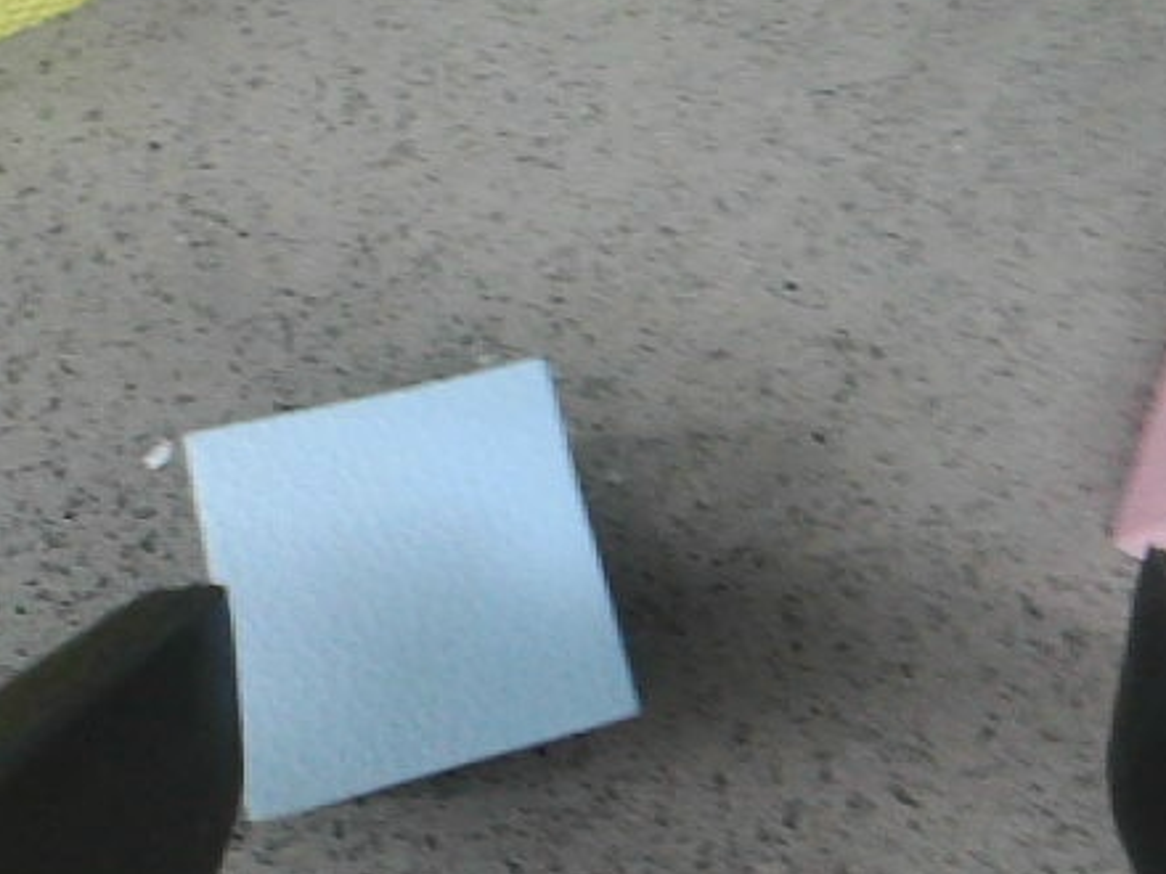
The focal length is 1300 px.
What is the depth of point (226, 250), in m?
0.28
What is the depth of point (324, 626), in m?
0.20
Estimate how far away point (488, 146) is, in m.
0.30
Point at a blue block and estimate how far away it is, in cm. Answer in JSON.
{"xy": [401, 554], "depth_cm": 20.6}
